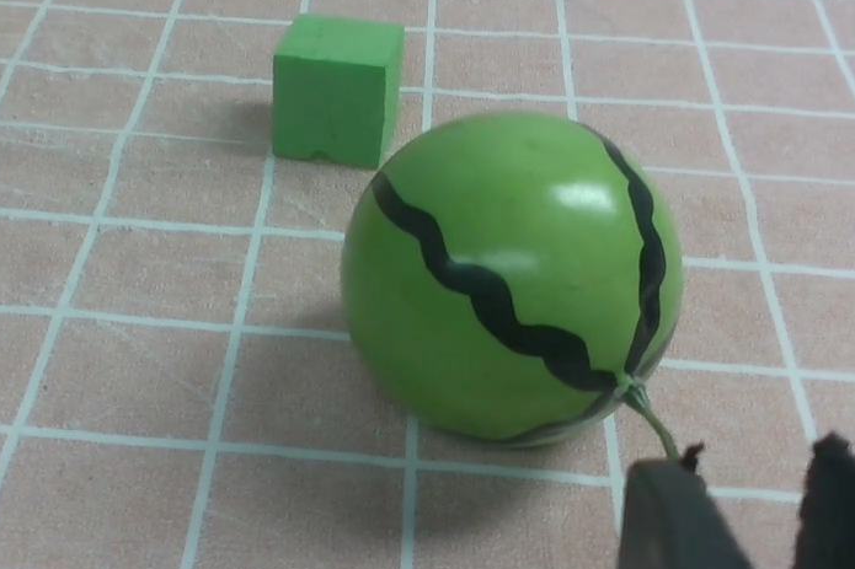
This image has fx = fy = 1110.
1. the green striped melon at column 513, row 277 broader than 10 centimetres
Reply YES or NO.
NO
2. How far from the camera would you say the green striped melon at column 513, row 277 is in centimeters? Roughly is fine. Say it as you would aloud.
Twenty-two centimetres
